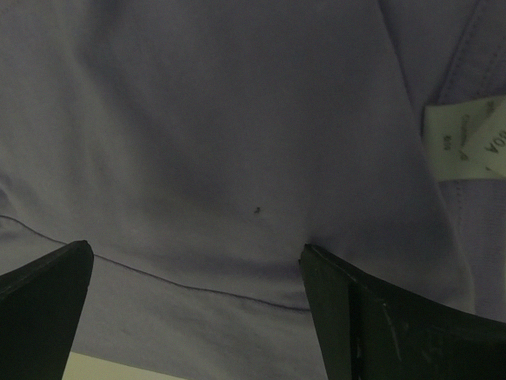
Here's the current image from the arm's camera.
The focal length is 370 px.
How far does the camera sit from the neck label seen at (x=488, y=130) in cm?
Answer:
11.0
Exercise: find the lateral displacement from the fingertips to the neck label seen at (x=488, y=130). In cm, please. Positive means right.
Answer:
+8.8
